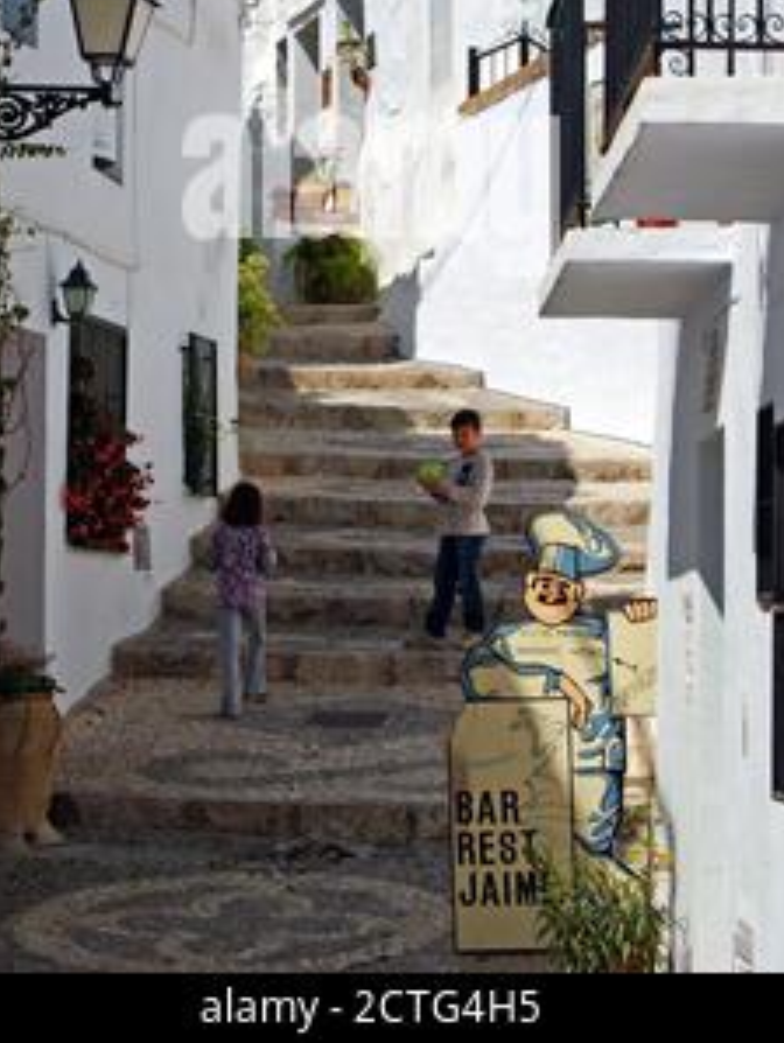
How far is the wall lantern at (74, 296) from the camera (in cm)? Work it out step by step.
Endpoints: (80, 260), (59, 324)
Actual size ≈ 37.7 cm
Apparent size = sqrt((80 - 59)^2 + (324 - 260)^2) = 67 px
Focal length ≈ 3020 px
Depth = focal length * actual size / apparent size = 3020 * 37.7 / 67 = 1699.3 cm
